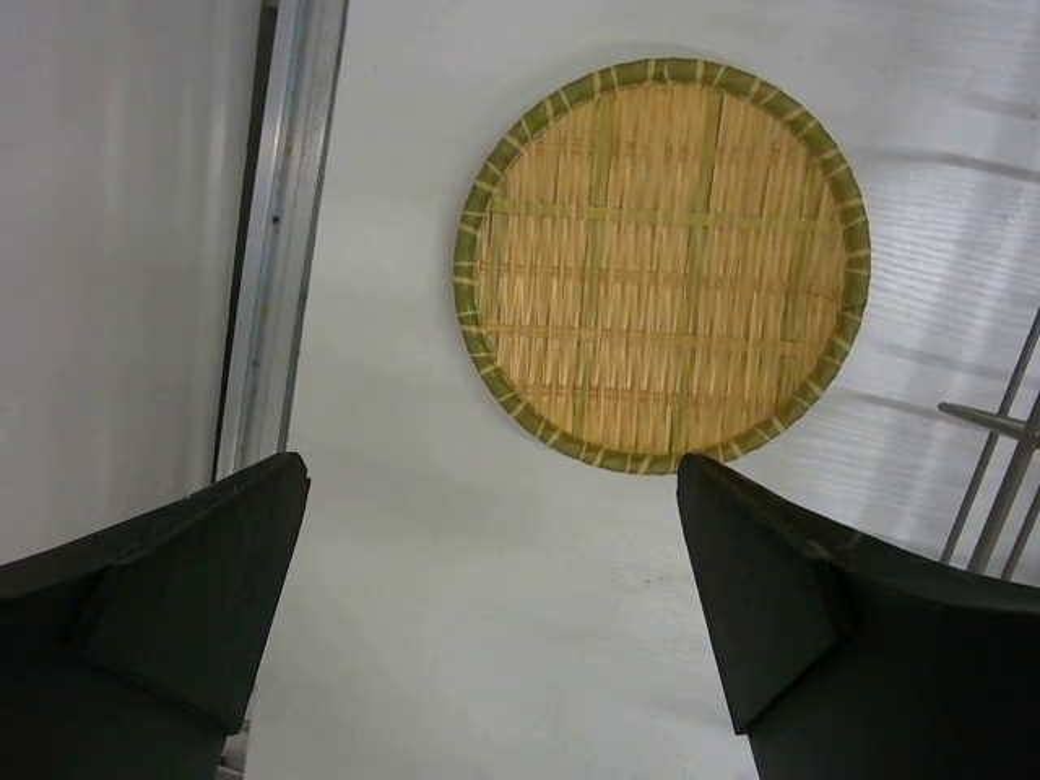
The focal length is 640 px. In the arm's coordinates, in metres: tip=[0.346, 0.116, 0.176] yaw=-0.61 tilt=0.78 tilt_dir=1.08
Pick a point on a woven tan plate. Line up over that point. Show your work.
Woven tan plate: at (662, 251)
Spot straight below the gripper: (547, 397)
Error right in the picture ≈ 0.051 m
Error up in the picture ≈ 0.065 m
Picture right, in the arm's axes = (cos(yaw), sin(yaw)) = (cos(-0.61), sin(-0.61)) = (0.820, -0.573)
Picture up, in the arm's axes = (-sin(yaw), cos(yaw)) = (0.573, 0.820)
Move = error right × picture right + error up × picture up = 0.051 × (0.820, -0.573) + 0.065 × (0.573, 0.820) = (0.079, 0.024) m
Target = tip + move = (0.346, 0.116) + (0.079, 0.024) = (0.425, 0.140) m
Distance to move = √(0.079² + 0.024²) = 0.083 m
Lined up already (within 0.02 m)? 0.083 ≥ 0.02, so no
